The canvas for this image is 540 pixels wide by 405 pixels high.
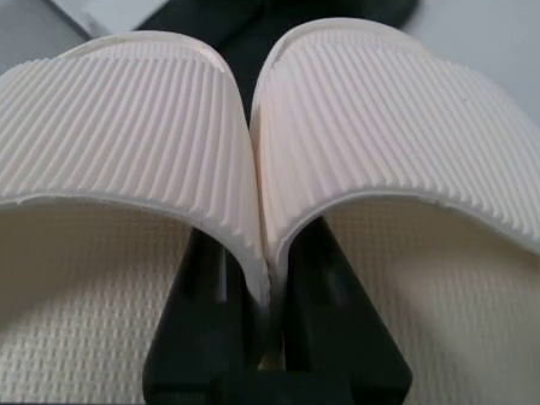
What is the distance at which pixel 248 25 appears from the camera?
0.386 meters

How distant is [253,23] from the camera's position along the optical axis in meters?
0.387

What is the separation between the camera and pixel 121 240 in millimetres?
130

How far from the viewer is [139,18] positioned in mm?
422

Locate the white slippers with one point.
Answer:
(253, 192)
